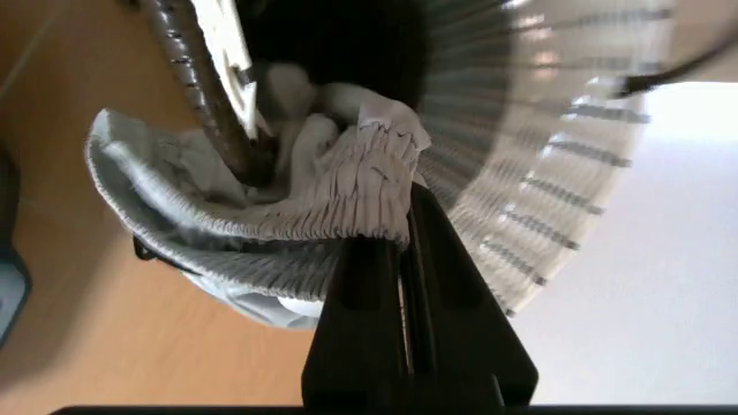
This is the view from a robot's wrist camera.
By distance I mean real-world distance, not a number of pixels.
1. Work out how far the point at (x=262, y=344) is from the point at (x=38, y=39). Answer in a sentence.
In the real scene, the point at (x=262, y=344) and the point at (x=38, y=39) are separated by 59.5 centimetres, point to point.
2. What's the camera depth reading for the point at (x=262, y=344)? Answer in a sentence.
In camera coordinates, the point at (x=262, y=344) has a depth of 75.6 centimetres.
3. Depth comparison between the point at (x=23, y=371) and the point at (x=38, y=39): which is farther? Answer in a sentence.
Of the point at (x=23, y=371) and the point at (x=38, y=39), the one with the larger depth is the point at (x=23, y=371).
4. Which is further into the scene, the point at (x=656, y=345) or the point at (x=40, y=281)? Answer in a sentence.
For the point at (x=656, y=345) versus the point at (x=40, y=281), the deeper object is the point at (x=656, y=345).
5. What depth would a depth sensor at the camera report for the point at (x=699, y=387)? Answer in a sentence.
From the viewpoint of this photo, the point at (x=699, y=387) is 54.8 centimetres away.
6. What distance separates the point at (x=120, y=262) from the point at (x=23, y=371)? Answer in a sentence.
The point at (x=120, y=262) and the point at (x=23, y=371) sit about 20.9 centimetres from each other.
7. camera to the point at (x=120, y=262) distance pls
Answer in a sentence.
The camera depth at the point at (x=120, y=262) is 54.7 centimetres.
